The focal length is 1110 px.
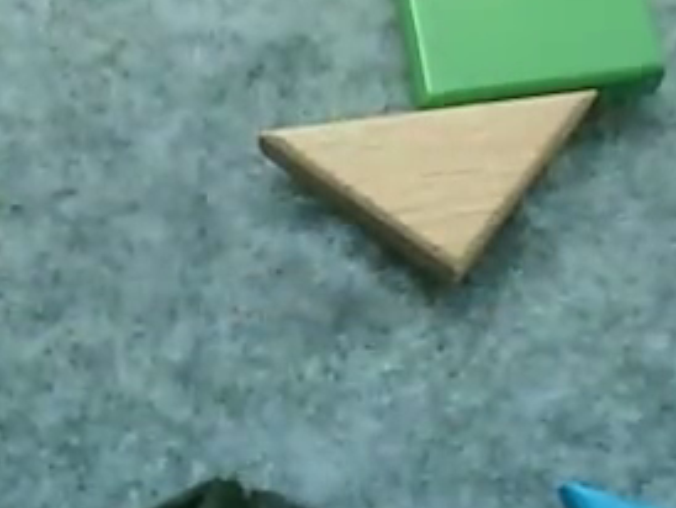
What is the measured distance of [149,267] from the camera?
16.1 centimetres

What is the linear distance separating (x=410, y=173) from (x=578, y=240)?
0.089ft

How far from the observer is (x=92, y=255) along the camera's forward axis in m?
0.162

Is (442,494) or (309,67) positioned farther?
(309,67)

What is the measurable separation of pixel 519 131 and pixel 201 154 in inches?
1.85

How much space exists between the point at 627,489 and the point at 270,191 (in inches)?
2.59

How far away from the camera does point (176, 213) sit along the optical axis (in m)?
0.164

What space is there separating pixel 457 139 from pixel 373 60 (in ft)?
0.075

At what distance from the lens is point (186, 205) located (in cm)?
16.4

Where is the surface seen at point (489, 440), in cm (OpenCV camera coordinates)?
(2.1, 2.6, 15.3)

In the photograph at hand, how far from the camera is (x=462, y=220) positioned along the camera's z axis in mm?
153

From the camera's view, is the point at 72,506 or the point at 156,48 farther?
the point at 156,48

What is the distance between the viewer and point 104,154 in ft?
0.548

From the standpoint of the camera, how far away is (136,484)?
0.496 feet

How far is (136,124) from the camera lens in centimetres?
16.9

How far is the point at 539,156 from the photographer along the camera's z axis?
15.7cm

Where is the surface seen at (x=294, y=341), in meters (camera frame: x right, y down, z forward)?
(-0.006, 0.012, 0.157)

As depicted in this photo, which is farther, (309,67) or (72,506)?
(309,67)

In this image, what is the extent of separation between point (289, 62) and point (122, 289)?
44 millimetres

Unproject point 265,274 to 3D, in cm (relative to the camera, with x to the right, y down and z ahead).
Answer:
(-1.1, 0.3, 16.0)

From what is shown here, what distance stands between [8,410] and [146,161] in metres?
0.042
